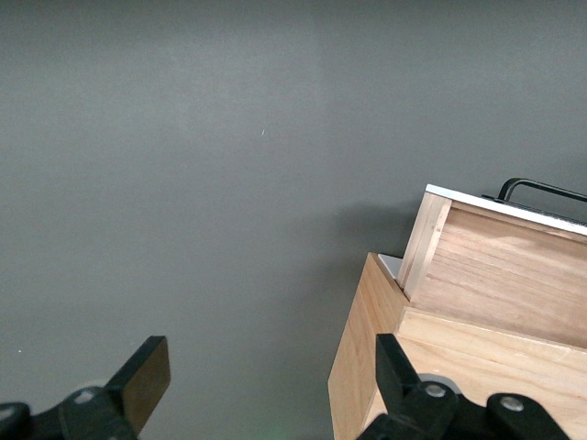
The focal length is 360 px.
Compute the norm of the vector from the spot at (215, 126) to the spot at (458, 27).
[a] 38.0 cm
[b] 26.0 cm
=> [a] 38.0 cm
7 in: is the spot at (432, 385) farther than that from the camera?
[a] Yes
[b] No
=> [b] No
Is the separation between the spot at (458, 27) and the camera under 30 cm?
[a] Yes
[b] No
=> [b] No
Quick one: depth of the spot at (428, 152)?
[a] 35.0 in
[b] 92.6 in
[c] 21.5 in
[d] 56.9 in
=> [c] 21.5 in
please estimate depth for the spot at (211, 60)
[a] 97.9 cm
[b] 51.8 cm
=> [b] 51.8 cm
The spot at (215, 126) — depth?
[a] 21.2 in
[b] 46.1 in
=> [a] 21.2 in
